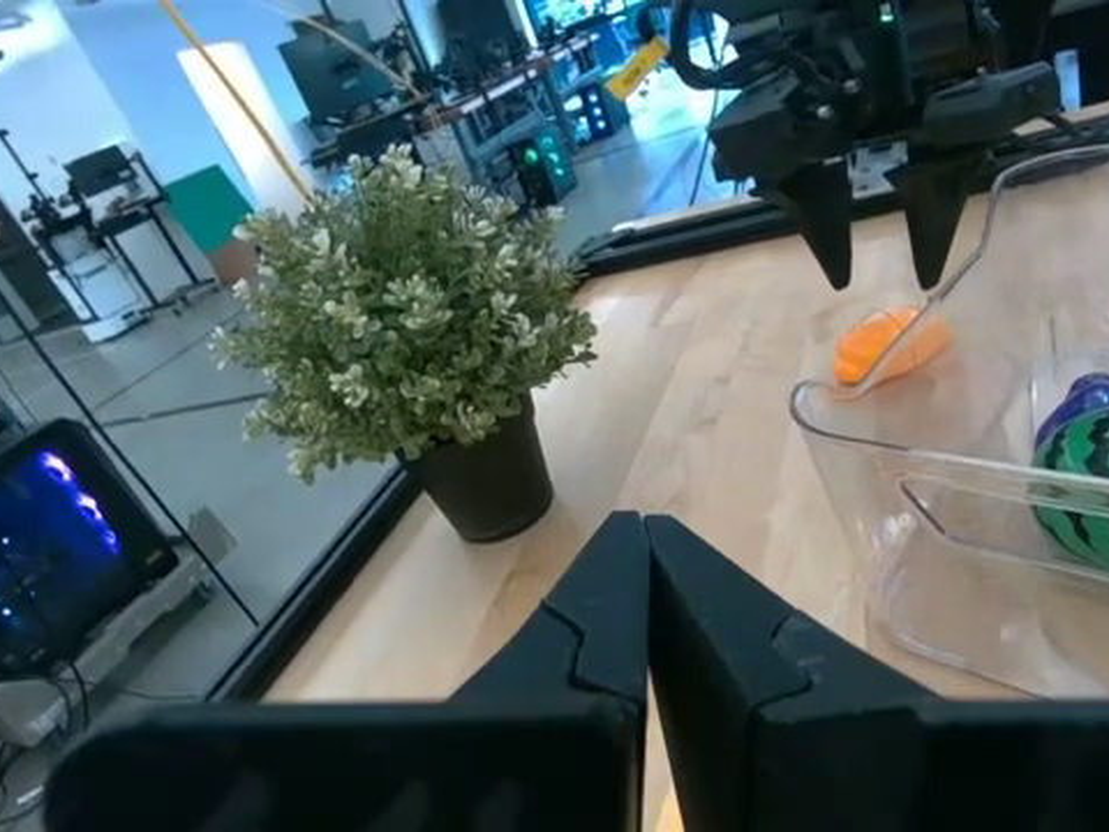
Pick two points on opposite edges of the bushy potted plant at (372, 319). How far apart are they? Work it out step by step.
Physical size ≈ 15.6 cm
Edge pixels: (256, 277), (545, 383)
Size in the image = sqrt((545 - 256)^2 + (383 - 277)^2) = 308 px
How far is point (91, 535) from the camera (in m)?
2.189
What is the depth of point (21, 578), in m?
2.021
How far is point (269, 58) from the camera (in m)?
4.581
